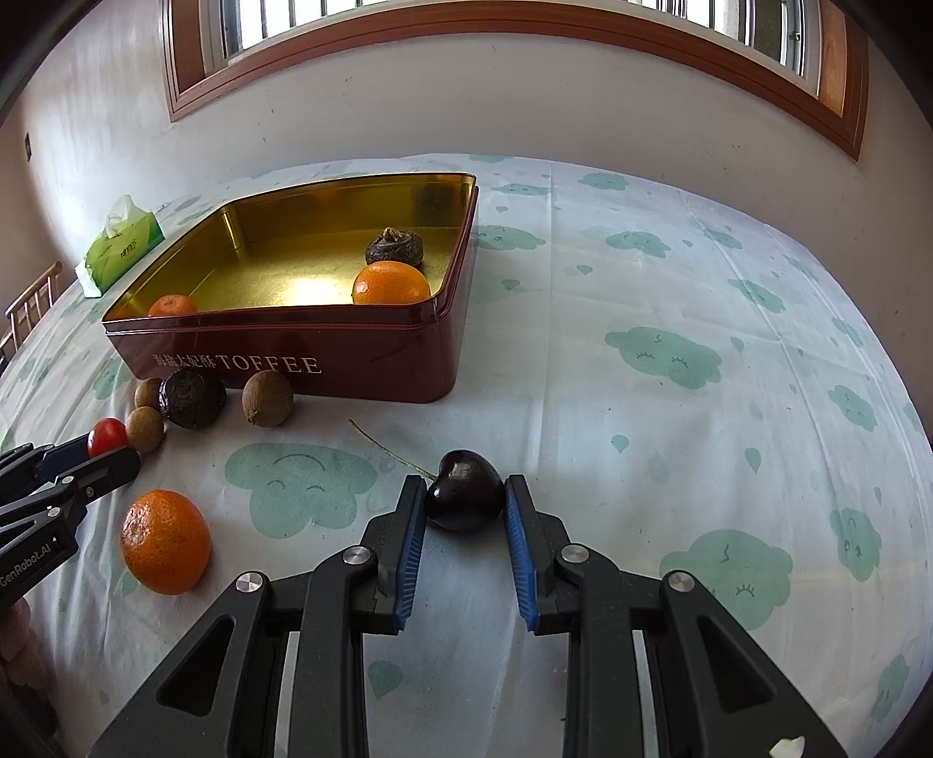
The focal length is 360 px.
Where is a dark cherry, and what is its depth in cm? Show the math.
Location: (465, 490)
Edge pixels: (451, 531), (483, 457)
Size in pixels = √((483 − 451)² + (531 − 457)²) = 81 px
Actual size ≈ 2.7 cm
Distance from the camera = focal length × actual size / size in pixels = 360 × 2.7 / 81 = 12.0 cm
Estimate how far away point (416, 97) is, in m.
0.46
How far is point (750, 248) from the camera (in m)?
0.29
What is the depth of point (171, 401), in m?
0.13
